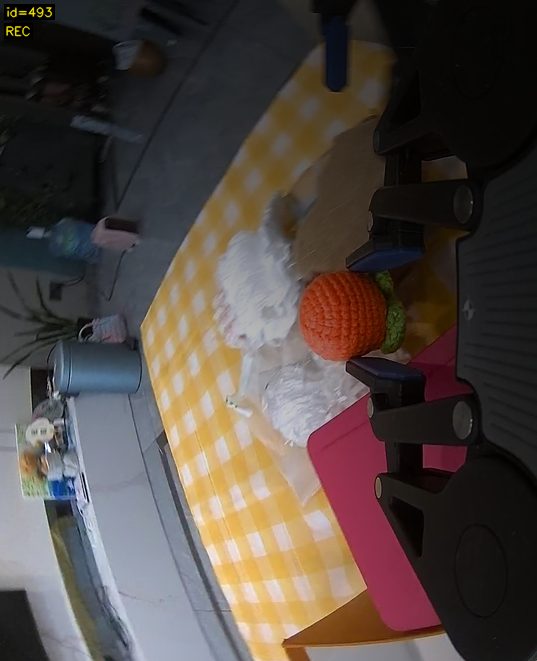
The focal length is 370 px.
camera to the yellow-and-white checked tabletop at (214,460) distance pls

44.2 centimeters.

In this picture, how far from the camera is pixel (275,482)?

35.5 centimeters.

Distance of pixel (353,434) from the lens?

15.5 centimeters.

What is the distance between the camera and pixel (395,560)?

12.9 centimeters.

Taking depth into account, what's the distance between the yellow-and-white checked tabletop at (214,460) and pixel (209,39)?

214.4 centimeters.

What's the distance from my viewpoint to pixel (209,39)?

158.0 centimeters.

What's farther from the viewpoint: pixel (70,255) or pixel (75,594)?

Pixel (70,255).

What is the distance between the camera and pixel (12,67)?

339.8 centimeters.

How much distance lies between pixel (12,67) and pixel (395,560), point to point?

645.0 centimeters.

